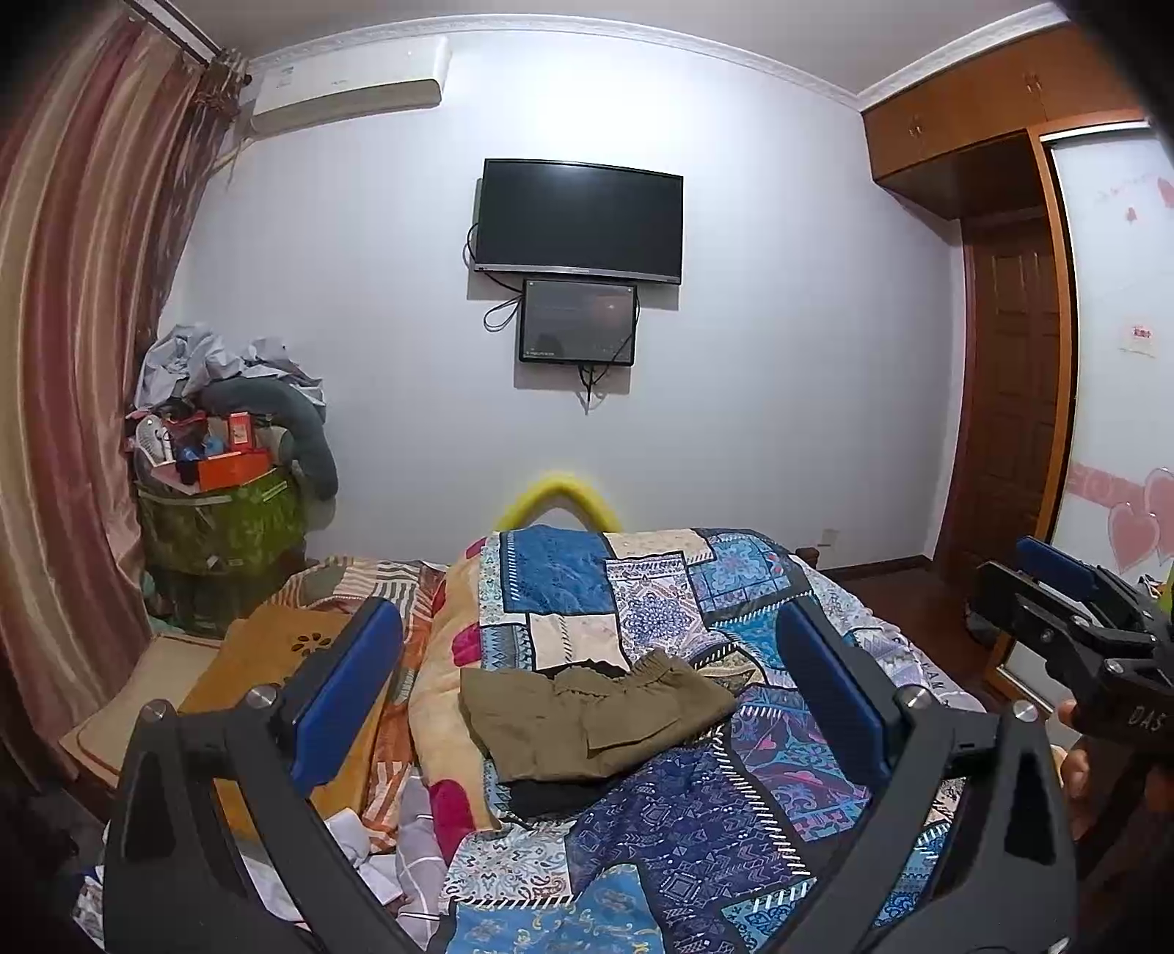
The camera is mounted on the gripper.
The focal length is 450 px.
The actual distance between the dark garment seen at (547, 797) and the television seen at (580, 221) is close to 156.0 centimetres.
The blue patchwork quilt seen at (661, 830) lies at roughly 31.3 centimetres from the camera.
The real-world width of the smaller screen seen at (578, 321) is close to 40.2 centimetres.
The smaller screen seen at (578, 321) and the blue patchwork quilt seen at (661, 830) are 142.7 centimetres apart.
